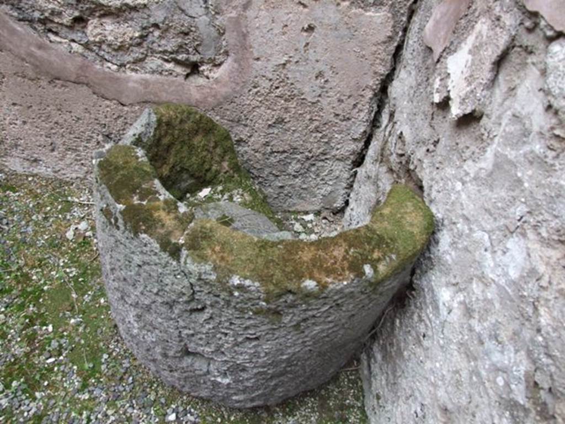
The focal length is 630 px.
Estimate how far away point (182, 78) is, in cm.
138.7
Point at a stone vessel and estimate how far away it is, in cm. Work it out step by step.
Location: (235, 268)
Endpoints: (95, 193), (366, 333)
Size in pixels = sqrt((366 - 95)^2 + (333 - 193)^2) = 305 px
True size: about 51.0 cm
Depth = focal length * true size / size in pixels = 630 * 51.0 / 305 = 105.3 cm
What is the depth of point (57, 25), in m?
1.337
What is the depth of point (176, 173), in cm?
133.7
